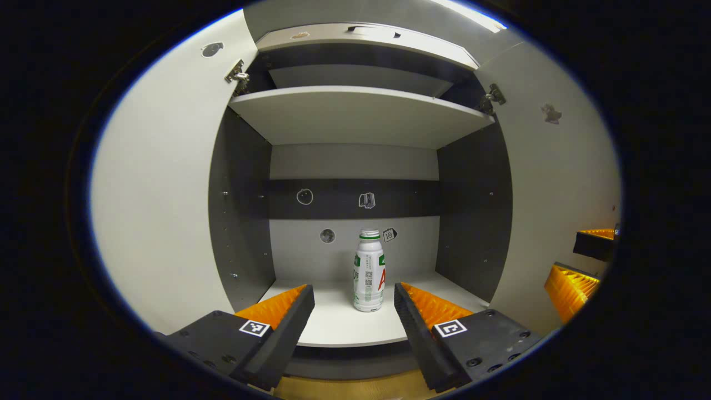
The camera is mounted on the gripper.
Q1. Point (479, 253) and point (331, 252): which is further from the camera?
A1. point (331, 252)

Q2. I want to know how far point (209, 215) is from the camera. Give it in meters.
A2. 0.184 meters

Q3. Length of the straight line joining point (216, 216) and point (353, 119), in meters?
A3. 0.321 meters

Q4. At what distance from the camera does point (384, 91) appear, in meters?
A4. 0.233 meters

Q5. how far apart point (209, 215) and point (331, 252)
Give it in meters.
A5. 0.340 meters

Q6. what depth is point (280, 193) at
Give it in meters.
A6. 0.449 meters

